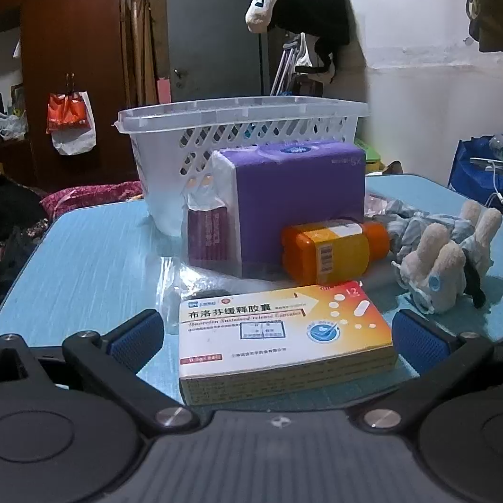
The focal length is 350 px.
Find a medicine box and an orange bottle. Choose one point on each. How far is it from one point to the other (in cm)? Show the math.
Medicine box: at (282, 332), depth ≈ 19.6 cm
Orange bottle: at (332, 251), depth ≈ 24.4 cm
Difference in the image plane ≈ 5.6 cm
Depth difference = 24.4 - 19.6 = 4.8 cm
Straight-line distance = √(difference in the image plane² + depth difference²) = √(5.6² + 4.8²) = 7.4 cm
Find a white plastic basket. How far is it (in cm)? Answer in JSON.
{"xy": [240, 124], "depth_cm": 33.1}
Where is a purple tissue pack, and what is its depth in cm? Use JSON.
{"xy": [292, 195], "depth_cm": 26.8}
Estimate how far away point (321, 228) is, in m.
0.262
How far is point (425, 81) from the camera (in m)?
1.017
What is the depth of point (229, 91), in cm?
266.2
